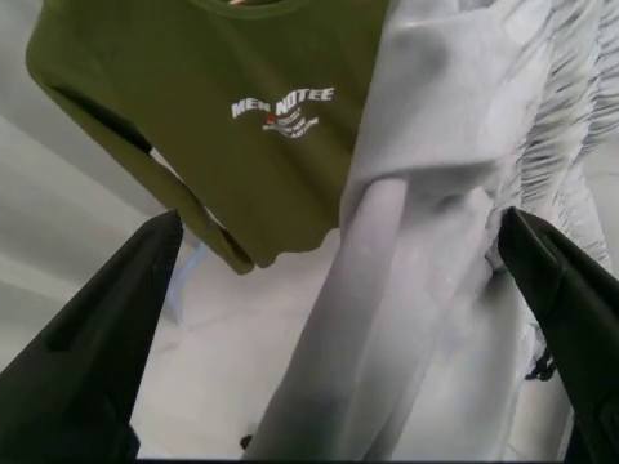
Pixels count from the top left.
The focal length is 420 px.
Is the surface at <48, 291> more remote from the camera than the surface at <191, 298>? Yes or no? No.
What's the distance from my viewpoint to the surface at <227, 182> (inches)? 23.2
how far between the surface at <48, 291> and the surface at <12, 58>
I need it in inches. 20.7
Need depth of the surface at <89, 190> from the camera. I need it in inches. 39.2
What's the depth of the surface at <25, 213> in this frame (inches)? 35.2
